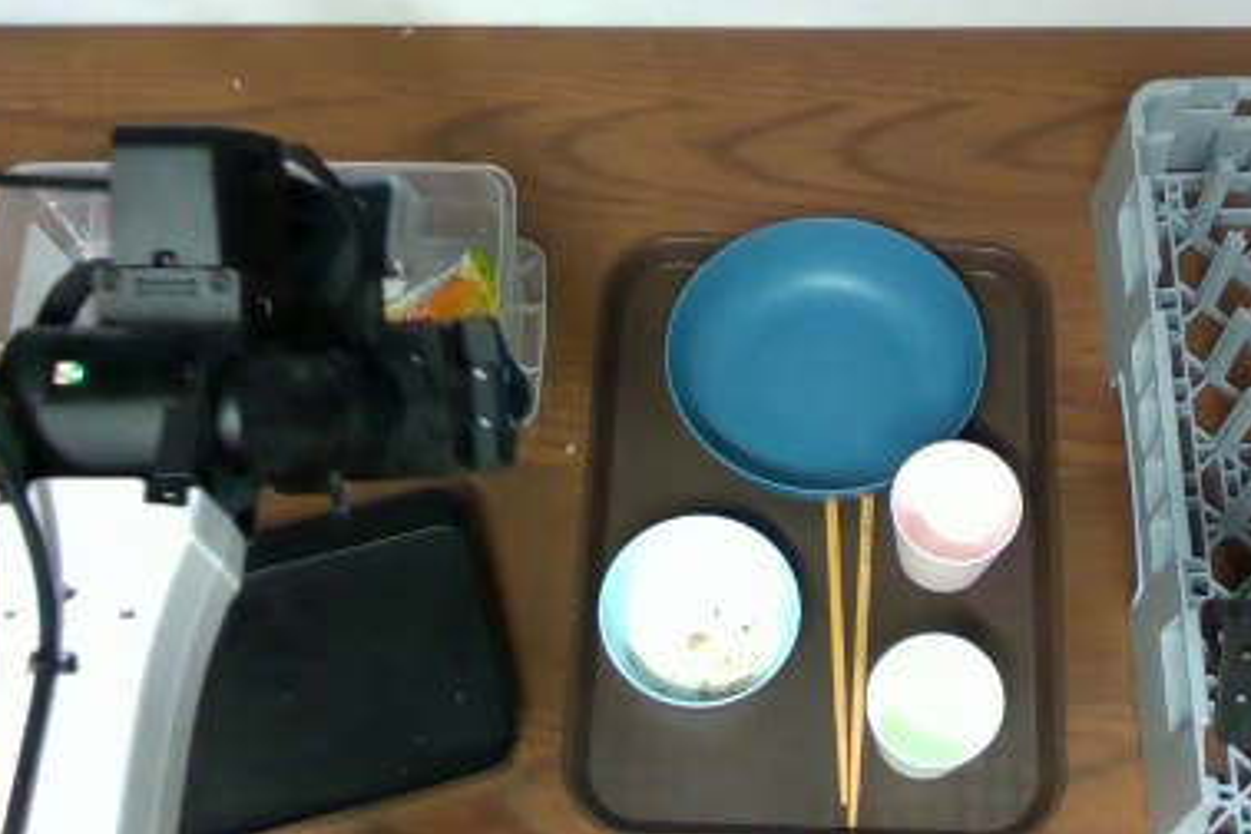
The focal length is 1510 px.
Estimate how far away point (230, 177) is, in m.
0.53
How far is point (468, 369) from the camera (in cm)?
65.5
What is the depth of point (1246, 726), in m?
0.66
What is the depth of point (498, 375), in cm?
65.0
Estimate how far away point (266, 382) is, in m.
0.51
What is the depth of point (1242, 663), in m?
0.64
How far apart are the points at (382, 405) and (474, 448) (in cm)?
4.6
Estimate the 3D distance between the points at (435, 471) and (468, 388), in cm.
4.0
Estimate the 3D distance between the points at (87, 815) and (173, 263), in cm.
20.1
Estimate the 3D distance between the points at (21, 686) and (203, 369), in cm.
11.1
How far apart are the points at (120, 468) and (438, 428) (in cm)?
18.5
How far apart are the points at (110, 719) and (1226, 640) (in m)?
0.44
